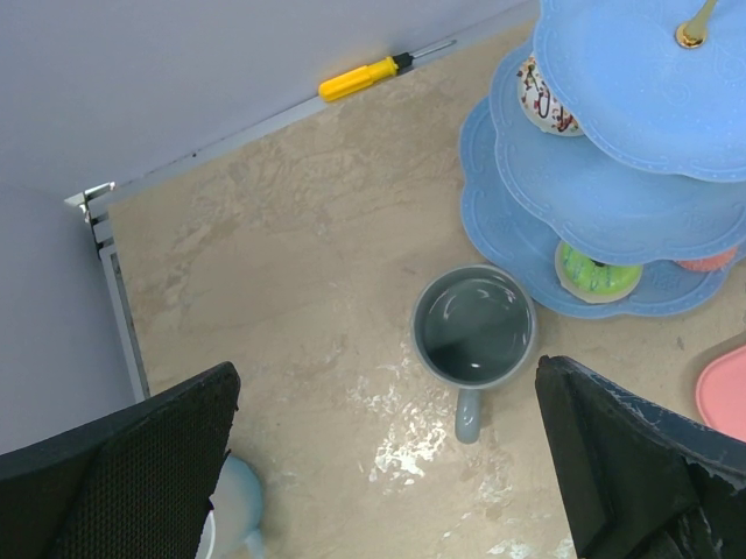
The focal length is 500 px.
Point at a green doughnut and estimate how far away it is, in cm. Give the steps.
Position in the image: (600, 282)
Endpoints: (555, 266), (633, 289)
Apparent span = √((633 - 555)² + (289 - 266)²) = 81 px
Real span ≈ 6.3 cm
Distance from the camera = focal length × real span / apparent span = 500 × 6.3 / 81 = 38.9 cm
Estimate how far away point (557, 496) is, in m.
0.410
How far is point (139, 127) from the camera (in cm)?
48.4
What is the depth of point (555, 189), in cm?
33.6
